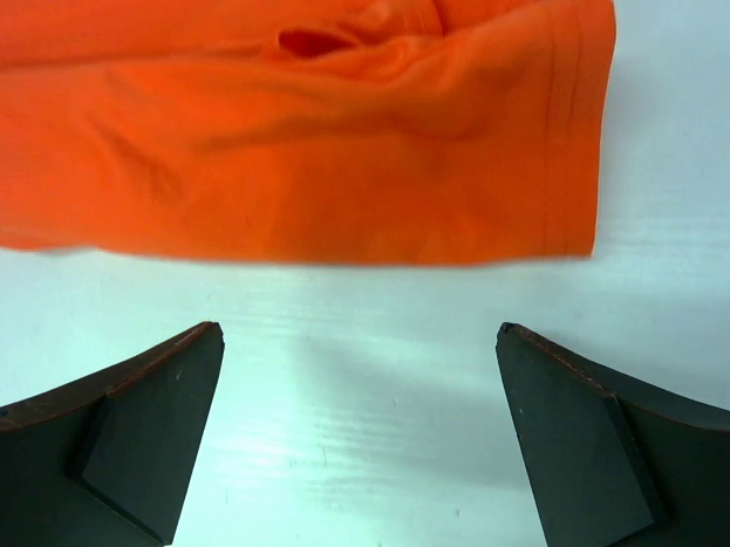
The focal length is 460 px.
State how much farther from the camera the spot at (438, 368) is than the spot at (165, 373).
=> 7.3 centimetres
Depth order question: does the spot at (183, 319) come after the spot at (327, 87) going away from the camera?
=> yes
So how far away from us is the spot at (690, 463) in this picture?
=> 6.1 centimetres
